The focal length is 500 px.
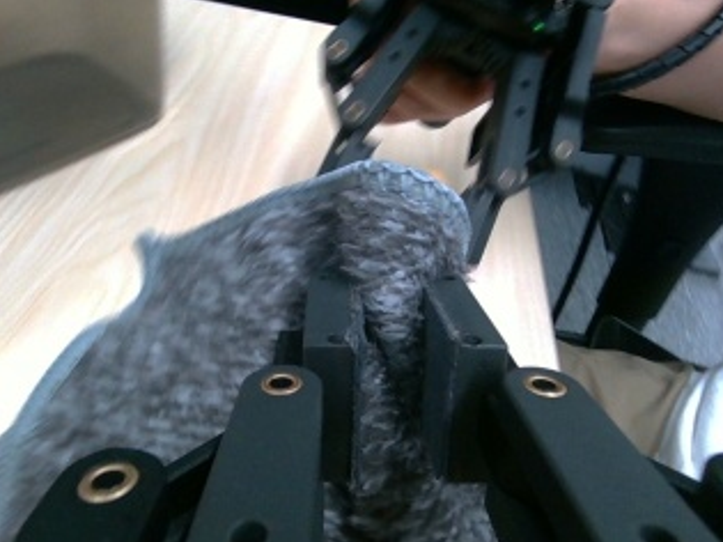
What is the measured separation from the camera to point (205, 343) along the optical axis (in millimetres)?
109

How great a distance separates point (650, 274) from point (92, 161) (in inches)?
18.87

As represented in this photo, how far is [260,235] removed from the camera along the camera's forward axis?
10.3 centimetres

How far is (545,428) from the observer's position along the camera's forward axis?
6.2cm

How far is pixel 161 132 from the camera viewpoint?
12.78 inches

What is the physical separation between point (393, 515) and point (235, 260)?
0.192 feet

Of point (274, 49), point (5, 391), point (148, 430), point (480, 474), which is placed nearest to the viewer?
point (480, 474)

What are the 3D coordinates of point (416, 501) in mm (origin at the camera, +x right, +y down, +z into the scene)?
(10, 43, 93)

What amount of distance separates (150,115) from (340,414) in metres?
0.31

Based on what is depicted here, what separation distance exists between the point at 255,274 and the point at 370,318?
2.7 centimetres

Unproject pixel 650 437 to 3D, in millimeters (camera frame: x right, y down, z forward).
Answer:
(192, 111, 340)

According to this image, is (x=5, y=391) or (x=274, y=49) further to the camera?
(x=274, y=49)

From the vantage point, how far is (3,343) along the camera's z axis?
0.21 metres

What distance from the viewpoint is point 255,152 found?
0.33 meters

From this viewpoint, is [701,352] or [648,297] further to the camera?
[701,352]

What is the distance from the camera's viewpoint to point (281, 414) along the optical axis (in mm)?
63

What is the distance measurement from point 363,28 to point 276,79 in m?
0.24

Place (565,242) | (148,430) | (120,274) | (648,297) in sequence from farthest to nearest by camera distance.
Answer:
(565,242), (648,297), (120,274), (148,430)

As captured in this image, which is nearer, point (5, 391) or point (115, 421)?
point (115, 421)

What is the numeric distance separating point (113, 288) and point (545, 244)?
1.24 metres

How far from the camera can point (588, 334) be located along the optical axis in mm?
535

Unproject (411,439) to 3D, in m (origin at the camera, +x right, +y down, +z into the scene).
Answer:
(0.009, 0.032, 0.094)

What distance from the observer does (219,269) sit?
10.4 cm
